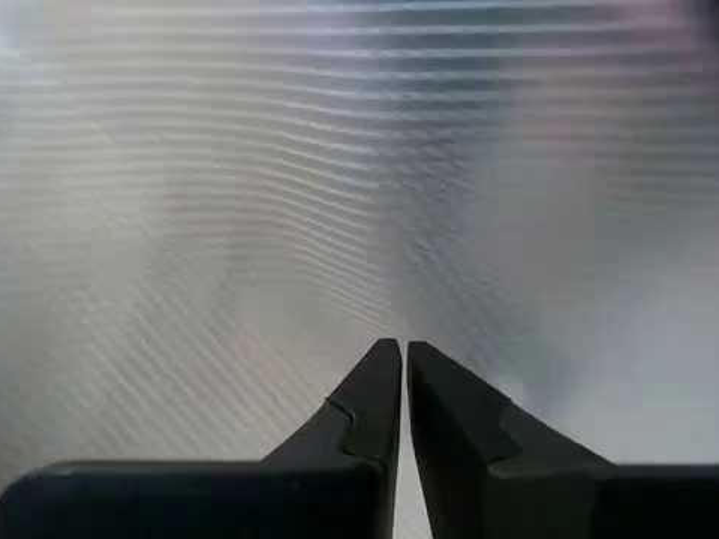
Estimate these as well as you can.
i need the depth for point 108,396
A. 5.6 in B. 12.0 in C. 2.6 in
A. 5.6 in

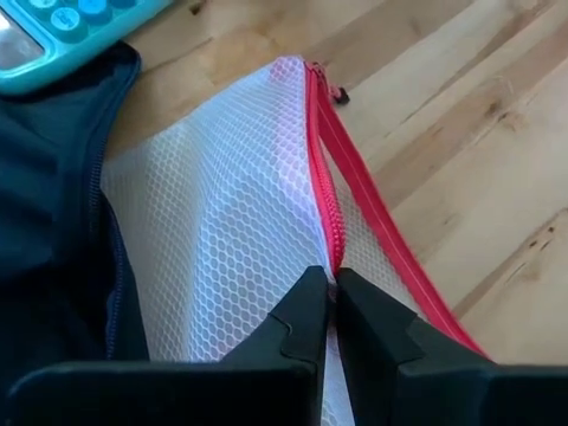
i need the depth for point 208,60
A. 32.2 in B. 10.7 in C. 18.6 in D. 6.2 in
B. 10.7 in

